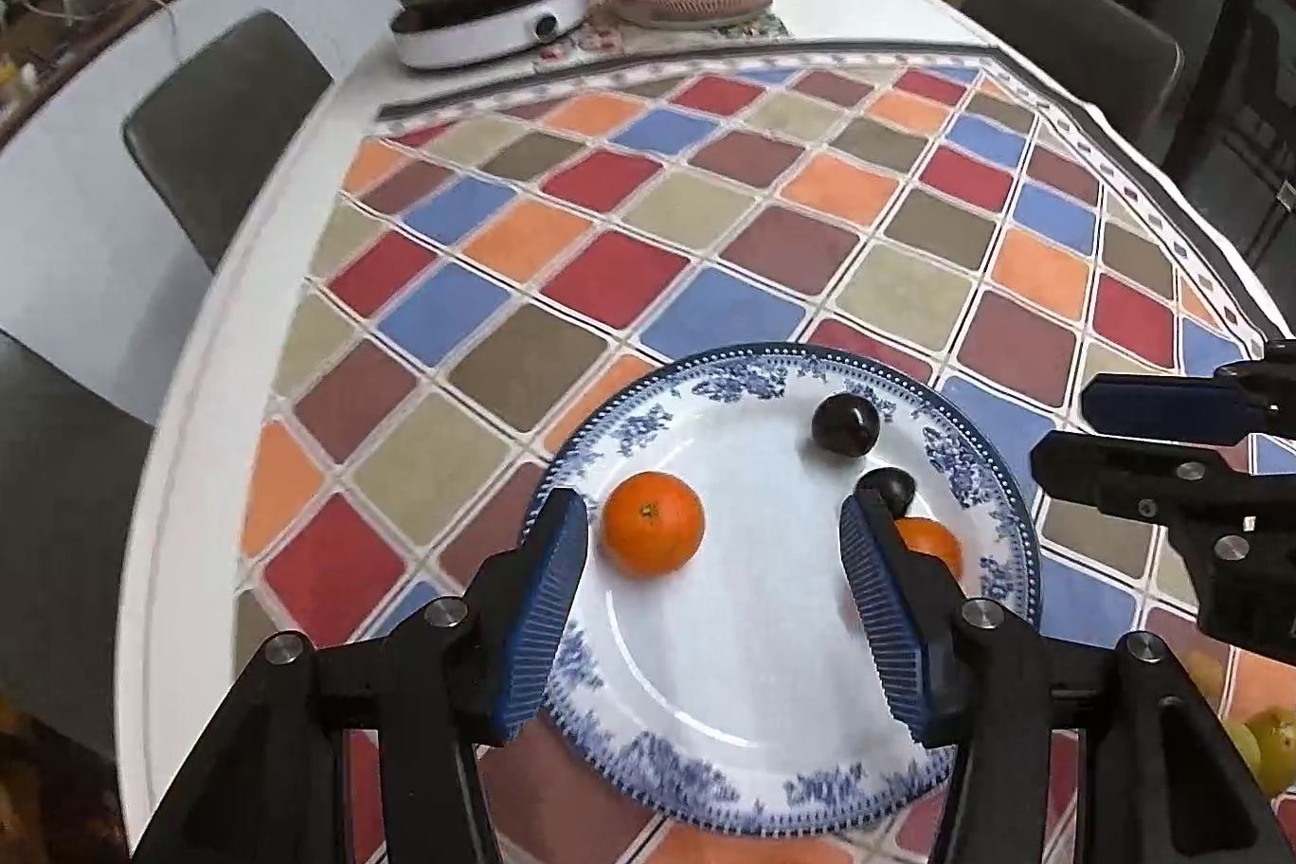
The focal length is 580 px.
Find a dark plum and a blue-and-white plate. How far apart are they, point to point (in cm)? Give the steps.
Dark plum: at (843, 423), depth ≈ 24.7 cm
Blue-and-white plate: at (722, 692), depth ≈ 19.7 cm
Difference in the image plane ≈ 11.3 cm
Depth difference = 24.7 − 19.7 = 5.0 cm
Straight-line distance = √(difference in the image plane² + depth difference²) = √(11.3² + 5.0²) = 12.4 cm
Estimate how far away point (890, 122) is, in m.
0.46
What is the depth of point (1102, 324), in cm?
31.3
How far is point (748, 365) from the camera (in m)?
0.28
